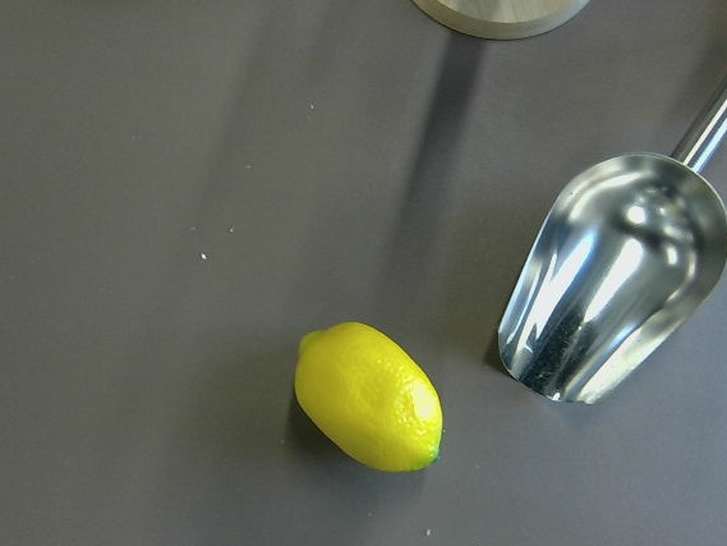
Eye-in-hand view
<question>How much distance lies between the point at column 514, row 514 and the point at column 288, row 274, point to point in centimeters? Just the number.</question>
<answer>19.3</answer>
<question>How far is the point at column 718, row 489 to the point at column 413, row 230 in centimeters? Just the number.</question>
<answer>23.3</answer>
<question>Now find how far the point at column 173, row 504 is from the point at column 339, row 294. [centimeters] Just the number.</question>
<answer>15.3</answer>
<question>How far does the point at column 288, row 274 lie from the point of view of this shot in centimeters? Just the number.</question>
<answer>36.6</answer>
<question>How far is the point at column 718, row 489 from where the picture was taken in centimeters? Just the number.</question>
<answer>33.9</answer>
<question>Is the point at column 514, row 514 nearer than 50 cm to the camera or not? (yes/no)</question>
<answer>yes</answer>
